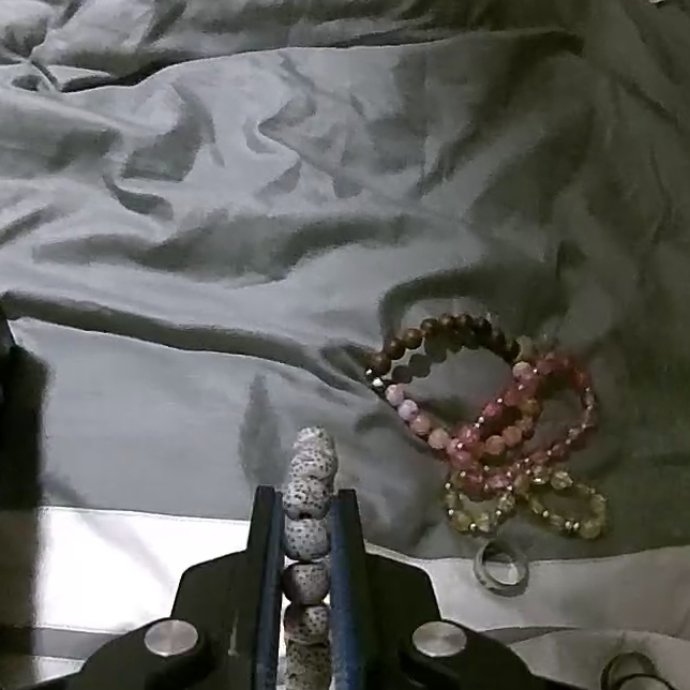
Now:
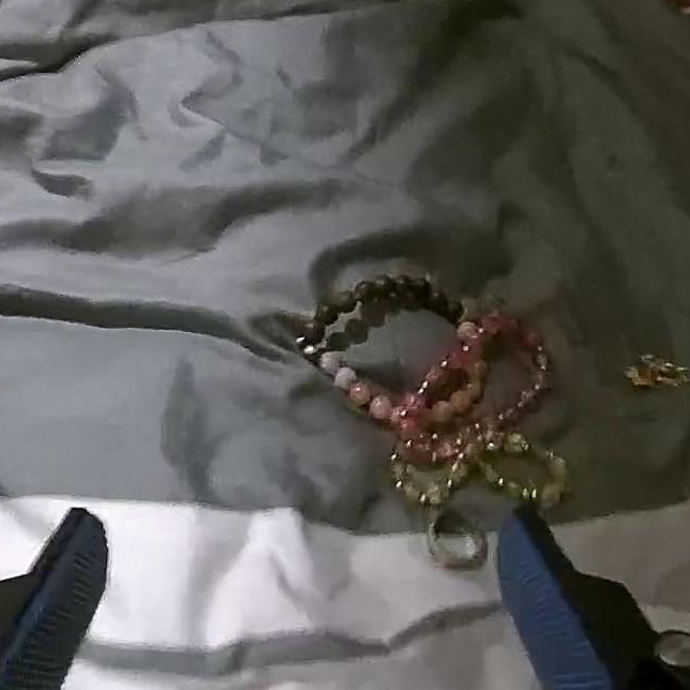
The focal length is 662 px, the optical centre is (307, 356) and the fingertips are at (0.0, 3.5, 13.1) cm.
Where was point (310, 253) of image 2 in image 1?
[380, 288]
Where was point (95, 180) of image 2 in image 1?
[174, 202]
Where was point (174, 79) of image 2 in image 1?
[250, 104]
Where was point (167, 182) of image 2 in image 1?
[245, 209]
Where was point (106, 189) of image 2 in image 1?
[185, 211]
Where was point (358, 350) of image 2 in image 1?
[420, 383]
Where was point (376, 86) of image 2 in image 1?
[444, 120]
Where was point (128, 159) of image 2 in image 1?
[205, 182]
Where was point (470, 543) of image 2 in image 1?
[514, 571]
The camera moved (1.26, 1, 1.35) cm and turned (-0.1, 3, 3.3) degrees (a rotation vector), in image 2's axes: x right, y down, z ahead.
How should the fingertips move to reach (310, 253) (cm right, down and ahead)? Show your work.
Same point in image 1: (380, 288)
Lens distortion: small
With the camera's turn undone = (380, 288) rotated by (0.1, -3, -3.3) degrees = (341, 284)
Shift in x = 341 - 310 = 31 px
Pixels from centre = 341 - 307 = 34 px
Depth = (focal length × move right - pixels from centre × move ahead) / shift = (662 × 1.26 - 34 × 1.35) / 31 = (834.12 - 45.9) / 31 = 788.22 / 31 = 25.4 cm
Right of the camera = (x - centre x) × depth / focal length = (310 - 307) × 25.4 / 662 = 0.1 cm
Down from the camera = (y - centre y) × depth / focal length = (253 - 356) × 25.4 / 662 = -4.0 cm
Offset = (right, down, depth) - fingertips = (0.1, -4.0, 25.4) - (0.0, 3.5, 13.1) = (0.1, -7.5, 12.3) cm
Would the fingertips close on that exact spot? no
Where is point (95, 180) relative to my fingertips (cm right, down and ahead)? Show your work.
Same point in image 1: (174, 202)
Lens distortion: too large to triangulate
Depth ≈ 25.5 cm
Right of the camera ≈ -8.7 cm
Down from the camera ≈ -7.2 cm
Offset = (right, down, depth) - fingertips = (-8.7, -7.2, 25.5) - (0.0, 3.5, 13.1) = (-8.7, -10.7, 12.4) cm
Would the fingertips close on that exact spot? no
